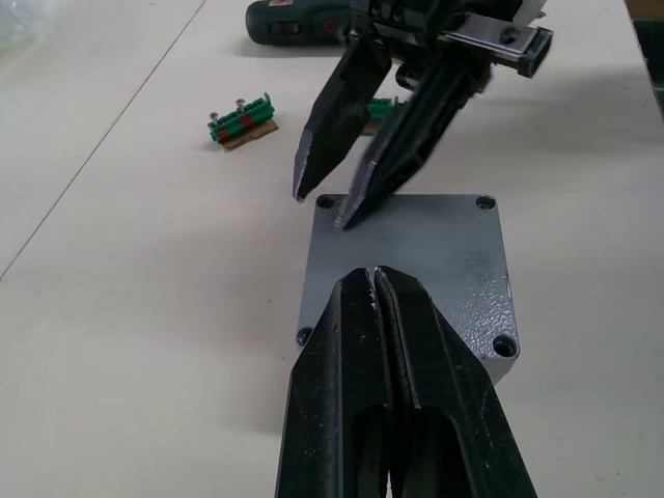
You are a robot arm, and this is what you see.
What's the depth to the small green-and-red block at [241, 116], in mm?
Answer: Maybe 288 mm.
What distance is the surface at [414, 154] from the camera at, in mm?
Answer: Roughly 157 mm.
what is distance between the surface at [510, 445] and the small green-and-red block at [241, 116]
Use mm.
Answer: Roughly 277 mm.
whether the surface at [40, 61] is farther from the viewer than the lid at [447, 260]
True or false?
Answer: True
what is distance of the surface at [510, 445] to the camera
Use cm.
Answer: Estimated at 5.6 cm.
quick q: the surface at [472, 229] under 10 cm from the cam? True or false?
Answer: False
